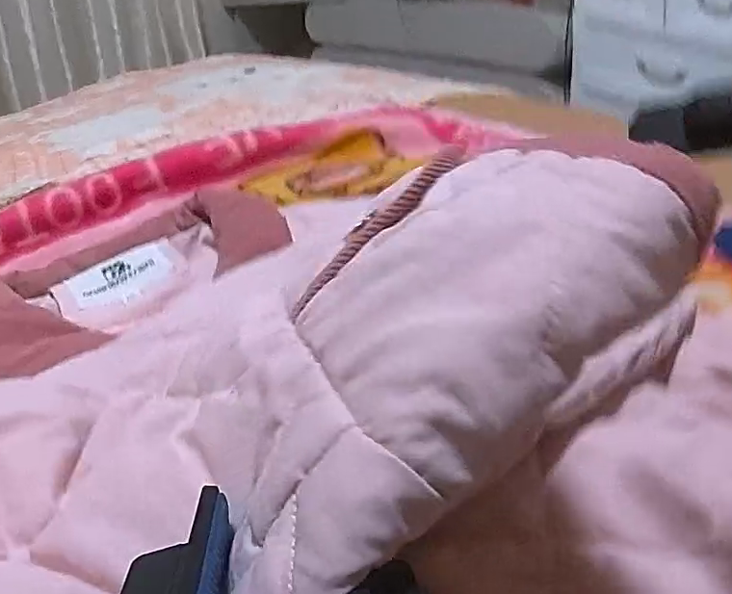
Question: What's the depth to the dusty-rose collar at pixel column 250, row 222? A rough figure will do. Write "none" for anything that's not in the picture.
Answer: 39 centimetres or so.

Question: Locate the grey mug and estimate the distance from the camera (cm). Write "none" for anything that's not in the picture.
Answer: none

